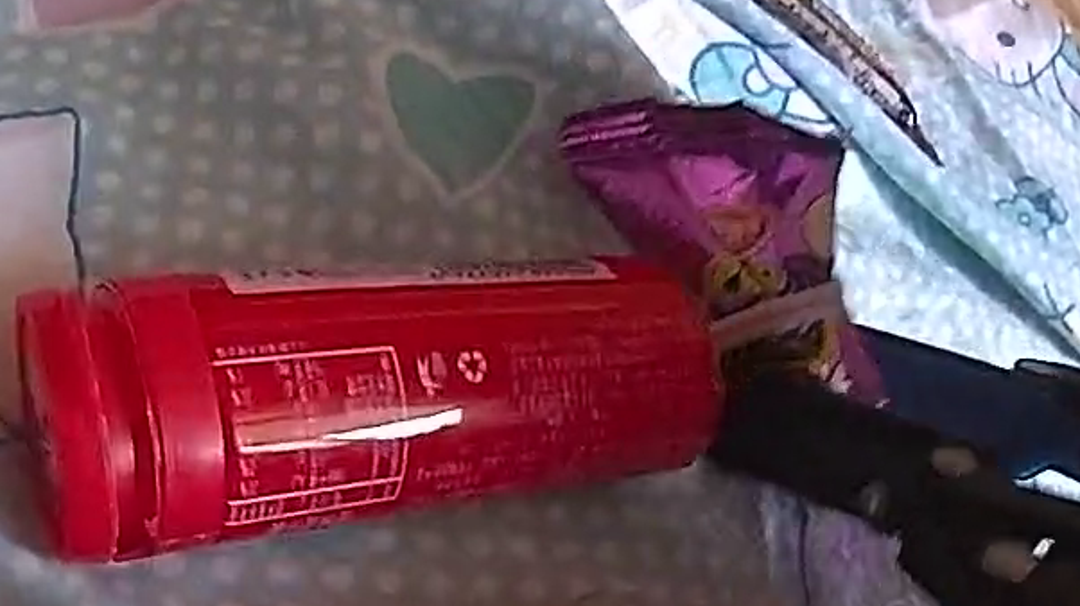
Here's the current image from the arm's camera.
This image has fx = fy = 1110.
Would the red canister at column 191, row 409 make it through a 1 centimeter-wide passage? No
